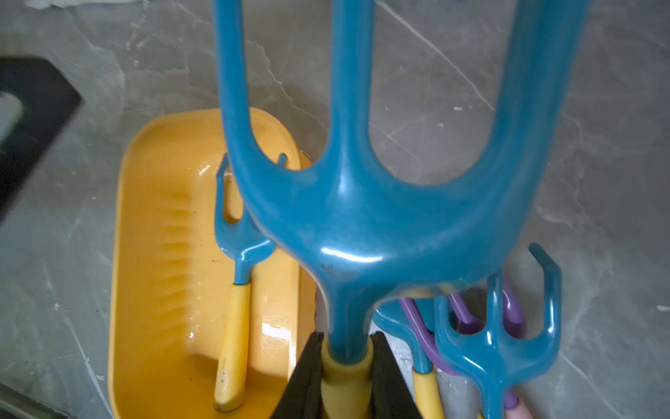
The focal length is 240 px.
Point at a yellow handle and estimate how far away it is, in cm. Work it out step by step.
Pixel: (231, 371)
Edges: (222, 346), (247, 349)
Size in the image = √((247 − 222)² + (349 − 346)²) = 25 px
True size ≈ 2.2 cm
Distance from the camera = focal length × true size / size in the image = 240 × 2.2 / 25 = 21.1 cm
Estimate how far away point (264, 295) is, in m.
0.229
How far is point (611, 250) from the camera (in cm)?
16.5
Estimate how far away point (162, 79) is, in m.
0.278
